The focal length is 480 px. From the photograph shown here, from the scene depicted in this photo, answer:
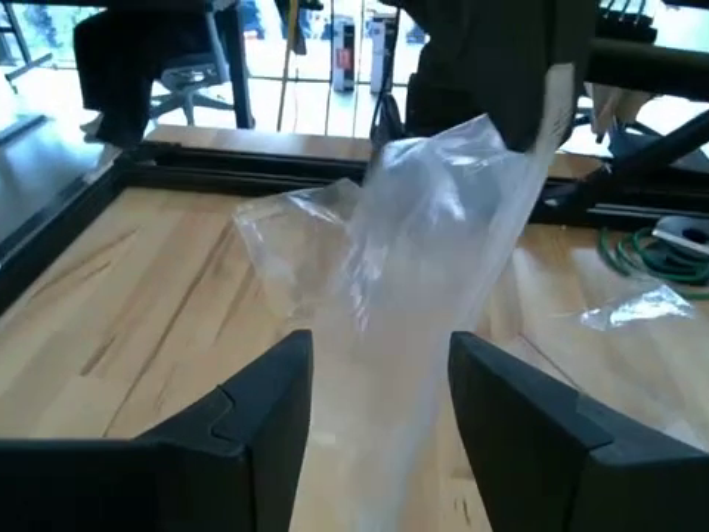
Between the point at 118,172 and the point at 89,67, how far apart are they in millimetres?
2418

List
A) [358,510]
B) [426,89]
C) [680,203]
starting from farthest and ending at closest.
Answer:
1. [680,203]
2. [426,89]
3. [358,510]

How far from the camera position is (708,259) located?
0.438 metres

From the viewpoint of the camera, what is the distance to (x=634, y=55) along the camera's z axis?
62.5 cm

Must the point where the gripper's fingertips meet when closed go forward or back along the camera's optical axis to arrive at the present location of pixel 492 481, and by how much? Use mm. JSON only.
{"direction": "back", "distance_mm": 27}

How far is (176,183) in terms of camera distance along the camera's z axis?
1.843ft

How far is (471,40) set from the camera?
12.0 centimetres

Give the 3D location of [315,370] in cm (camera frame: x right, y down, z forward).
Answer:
(-3.0, 7.9, 35.9)

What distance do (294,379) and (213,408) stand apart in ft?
0.049

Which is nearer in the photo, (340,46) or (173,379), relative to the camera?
(173,379)

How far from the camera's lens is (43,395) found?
32.9 centimetres

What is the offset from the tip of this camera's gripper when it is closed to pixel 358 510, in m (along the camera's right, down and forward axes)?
(-0.005, 0.123, 0.168)

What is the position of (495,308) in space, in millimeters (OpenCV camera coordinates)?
(122, 37, 419)

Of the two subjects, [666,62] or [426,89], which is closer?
[426,89]

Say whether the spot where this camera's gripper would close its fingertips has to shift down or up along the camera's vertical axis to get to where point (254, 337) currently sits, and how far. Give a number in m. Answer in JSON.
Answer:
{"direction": "down", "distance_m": 0.037}

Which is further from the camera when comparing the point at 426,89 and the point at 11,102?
the point at 11,102

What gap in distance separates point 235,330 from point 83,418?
124mm

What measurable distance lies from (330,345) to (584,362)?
0.643 feet

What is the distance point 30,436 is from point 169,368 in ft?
0.314

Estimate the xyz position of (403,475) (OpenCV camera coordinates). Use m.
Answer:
(0.030, 0.130, 0.296)

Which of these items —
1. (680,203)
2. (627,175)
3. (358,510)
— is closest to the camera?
(358,510)

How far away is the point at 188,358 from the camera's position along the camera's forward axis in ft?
1.186

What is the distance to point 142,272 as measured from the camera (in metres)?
0.439

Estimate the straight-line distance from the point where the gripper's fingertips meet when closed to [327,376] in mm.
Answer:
254

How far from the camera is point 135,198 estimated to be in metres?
0.542

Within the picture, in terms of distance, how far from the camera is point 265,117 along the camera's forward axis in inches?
110.51
